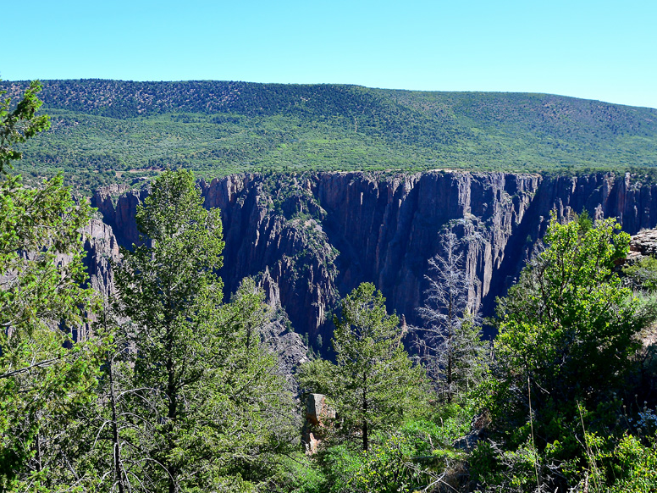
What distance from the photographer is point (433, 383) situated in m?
29.6

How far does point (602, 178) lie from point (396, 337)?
68286 mm

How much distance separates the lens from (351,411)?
57.5 ft

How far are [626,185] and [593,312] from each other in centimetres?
7859

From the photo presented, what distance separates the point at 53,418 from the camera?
5.42 meters

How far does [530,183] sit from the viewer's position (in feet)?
268

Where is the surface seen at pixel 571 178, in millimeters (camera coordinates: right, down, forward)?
(35413, -9921, 78468)

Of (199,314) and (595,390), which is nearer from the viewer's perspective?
(595,390)

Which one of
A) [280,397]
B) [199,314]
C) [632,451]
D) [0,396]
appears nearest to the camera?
[0,396]

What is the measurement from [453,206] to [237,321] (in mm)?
70553

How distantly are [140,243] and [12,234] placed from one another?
7.01m

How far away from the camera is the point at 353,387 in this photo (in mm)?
17580

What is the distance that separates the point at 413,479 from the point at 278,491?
1073cm

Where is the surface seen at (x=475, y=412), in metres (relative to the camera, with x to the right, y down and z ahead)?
(2.28, 2.65, 8.16)

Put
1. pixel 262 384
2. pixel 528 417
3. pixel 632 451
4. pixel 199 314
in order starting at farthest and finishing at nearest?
pixel 262 384 > pixel 199 314 > pixel 528 417 > pixel 632 451

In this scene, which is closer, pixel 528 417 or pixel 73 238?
pixel 73 238

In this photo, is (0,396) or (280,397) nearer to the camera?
(0,396)

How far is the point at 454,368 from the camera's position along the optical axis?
25.2m

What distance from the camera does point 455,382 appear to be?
23955 mm

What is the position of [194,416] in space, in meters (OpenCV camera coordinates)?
(-2.60, 3.26, 9.29)

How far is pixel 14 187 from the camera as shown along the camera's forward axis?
512 centimetres

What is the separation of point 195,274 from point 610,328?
7556 mm

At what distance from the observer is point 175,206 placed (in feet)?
38.3
